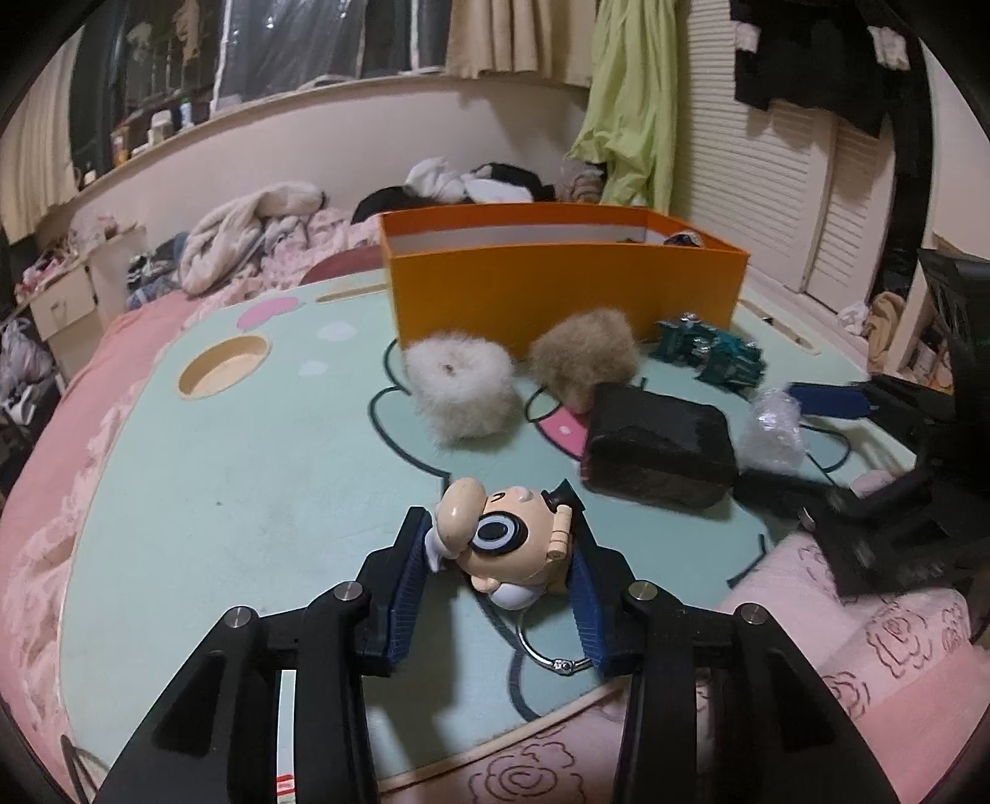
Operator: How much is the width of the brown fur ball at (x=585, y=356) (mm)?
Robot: ~33 mm
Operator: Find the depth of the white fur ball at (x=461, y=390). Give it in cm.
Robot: ~14.6 cm
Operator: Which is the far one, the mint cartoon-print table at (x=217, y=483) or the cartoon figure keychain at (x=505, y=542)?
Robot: the mint cartoon-print table
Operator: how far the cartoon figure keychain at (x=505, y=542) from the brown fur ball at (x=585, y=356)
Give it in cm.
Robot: ~8.5 cm
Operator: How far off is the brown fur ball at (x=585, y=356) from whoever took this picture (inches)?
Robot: ~5.7 in
